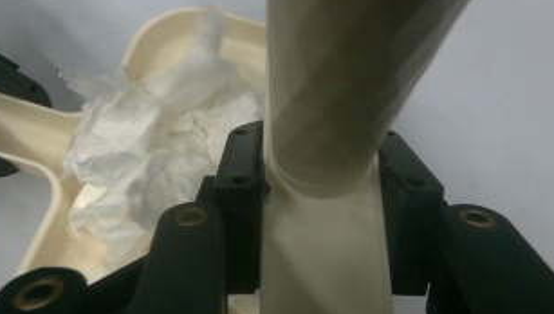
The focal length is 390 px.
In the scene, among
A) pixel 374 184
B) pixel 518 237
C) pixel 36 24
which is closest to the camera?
pixel 518 237

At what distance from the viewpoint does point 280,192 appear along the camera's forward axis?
0.289 feet

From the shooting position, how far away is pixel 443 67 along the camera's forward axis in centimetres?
21.1

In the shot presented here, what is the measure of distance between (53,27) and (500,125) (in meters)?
0.246

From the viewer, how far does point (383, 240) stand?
0.081 m

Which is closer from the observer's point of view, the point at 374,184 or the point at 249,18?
the point at 374,184

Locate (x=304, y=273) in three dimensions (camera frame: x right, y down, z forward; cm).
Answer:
(0.5, 2.3, 7.9)

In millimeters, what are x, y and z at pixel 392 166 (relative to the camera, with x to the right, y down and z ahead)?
(25, 2, 85)

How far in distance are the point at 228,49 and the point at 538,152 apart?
0.167m

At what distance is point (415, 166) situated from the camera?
0.086 metres

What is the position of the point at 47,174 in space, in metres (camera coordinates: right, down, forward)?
(-0.103, 0.008, 0.173)

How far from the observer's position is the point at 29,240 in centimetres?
17.2

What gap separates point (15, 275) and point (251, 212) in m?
0.143

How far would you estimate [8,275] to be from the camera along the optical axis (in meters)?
0.167

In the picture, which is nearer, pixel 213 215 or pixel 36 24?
pixel 213 215

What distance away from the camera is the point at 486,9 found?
8.92 inches

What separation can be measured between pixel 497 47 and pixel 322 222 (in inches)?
7.49

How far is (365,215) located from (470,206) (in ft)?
0.067

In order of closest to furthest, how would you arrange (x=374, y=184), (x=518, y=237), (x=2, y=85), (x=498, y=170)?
1. (x=518, y=237)
2. (x=374, y=184)
3. (x=2, y=85)
4. (x=498, y=170)

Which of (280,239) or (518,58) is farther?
(518,58)

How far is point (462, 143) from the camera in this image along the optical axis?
195mm

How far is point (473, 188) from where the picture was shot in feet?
0.614

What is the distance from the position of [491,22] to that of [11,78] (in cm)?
24.9
